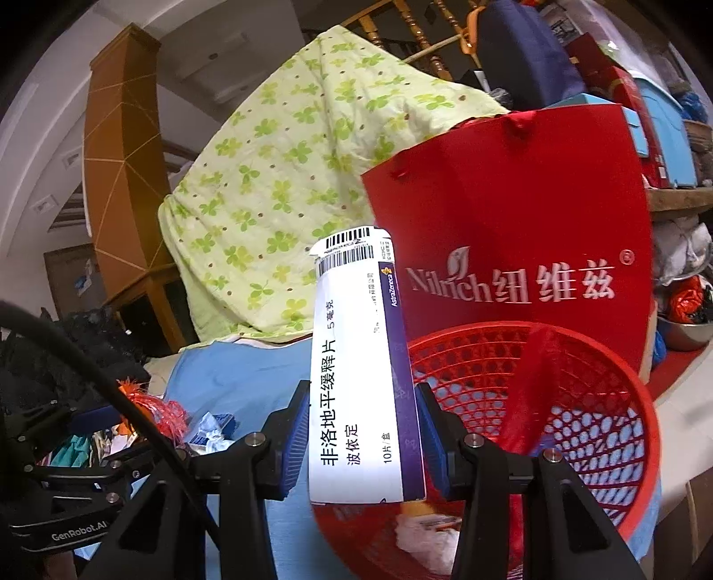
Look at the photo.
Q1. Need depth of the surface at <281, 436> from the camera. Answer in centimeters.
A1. around 8.0 centimeters

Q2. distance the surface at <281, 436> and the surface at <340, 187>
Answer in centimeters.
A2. around 105.0 centimeters

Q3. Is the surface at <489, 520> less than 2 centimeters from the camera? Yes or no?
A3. no

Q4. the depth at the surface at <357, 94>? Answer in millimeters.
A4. around 716 millimeters

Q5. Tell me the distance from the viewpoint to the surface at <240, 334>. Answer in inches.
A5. around 33.7 inches

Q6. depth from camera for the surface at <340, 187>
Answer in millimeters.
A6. around 983 millimeters

